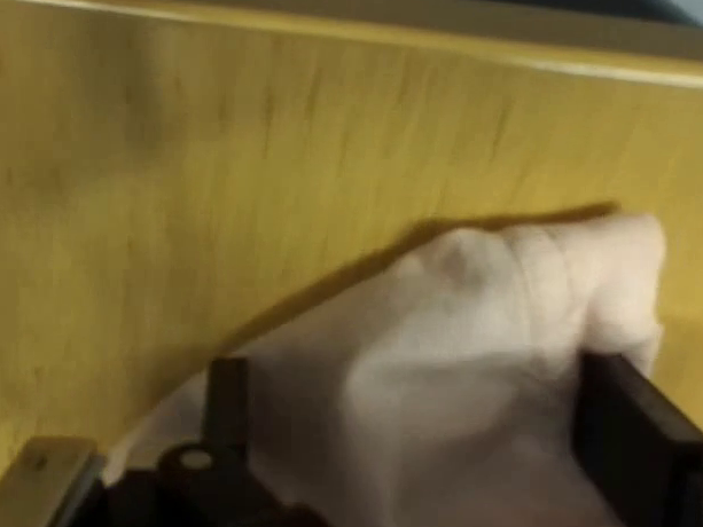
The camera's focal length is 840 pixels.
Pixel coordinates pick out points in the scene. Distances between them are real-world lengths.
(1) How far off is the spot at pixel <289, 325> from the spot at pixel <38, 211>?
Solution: 5.1 centimeters
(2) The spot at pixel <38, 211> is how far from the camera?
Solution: 15.1 centimeters
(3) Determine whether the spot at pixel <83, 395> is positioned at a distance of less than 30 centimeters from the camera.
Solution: Yep
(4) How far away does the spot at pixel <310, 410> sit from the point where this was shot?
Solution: 15.7 centimeters
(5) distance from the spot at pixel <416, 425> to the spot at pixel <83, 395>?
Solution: 7.0 centimeters
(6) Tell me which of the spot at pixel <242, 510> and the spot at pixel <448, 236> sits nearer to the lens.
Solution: The spot at pixel <242, 510>
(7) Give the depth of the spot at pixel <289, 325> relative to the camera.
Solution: 16.1 centimeters
